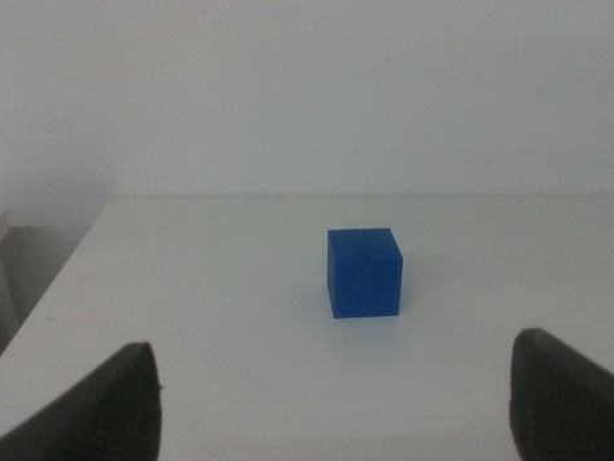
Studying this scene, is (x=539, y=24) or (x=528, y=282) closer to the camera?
(x=528, y=282)

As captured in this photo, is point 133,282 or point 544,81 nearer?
point 133,282

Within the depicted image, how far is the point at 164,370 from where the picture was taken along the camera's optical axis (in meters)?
0.387

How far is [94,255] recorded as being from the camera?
54.0 cm

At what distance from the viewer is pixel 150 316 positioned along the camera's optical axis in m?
0.445

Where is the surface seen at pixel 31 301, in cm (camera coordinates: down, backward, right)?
(8.7, -72.4, -33.7)

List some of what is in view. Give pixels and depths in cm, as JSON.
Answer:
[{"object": "blue cube", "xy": [363, 273], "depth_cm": 41.5}]

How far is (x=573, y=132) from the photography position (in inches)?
24.05

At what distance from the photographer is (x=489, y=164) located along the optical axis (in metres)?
0.630

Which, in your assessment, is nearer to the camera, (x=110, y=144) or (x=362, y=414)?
(x=362, y=414)

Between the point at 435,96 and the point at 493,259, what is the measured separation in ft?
0.617

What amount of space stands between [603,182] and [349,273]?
0.380 m

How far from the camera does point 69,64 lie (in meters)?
0.595

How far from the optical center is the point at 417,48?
22.75 inches

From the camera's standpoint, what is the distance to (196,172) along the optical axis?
64.3 cm

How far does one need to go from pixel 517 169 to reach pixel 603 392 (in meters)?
0.583

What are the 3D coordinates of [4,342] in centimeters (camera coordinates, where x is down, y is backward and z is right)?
(12.6, -66.6, -34.0)

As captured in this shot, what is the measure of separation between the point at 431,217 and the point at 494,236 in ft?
0.231
